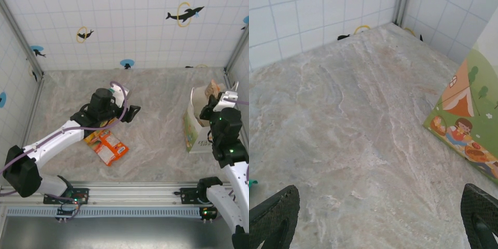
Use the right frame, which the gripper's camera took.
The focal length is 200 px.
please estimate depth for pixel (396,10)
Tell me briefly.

Measured from the camera, pixel (396,10) is 72.6 cm away.

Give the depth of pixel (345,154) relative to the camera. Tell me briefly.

Measured from the camera, pixel (345,154) is 37.3 cm away.

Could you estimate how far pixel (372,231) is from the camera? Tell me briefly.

The distance between the lens and pixel (372,231) is 30.0 cm.

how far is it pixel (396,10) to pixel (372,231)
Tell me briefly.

Going straight from pixel (396,10) to pixel (372,231) covers 71.5 cm.

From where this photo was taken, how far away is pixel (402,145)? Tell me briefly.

Looking through the camera, pixel (402,145) is about 40.2 cm away.

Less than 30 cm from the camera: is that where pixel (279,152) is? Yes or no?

no

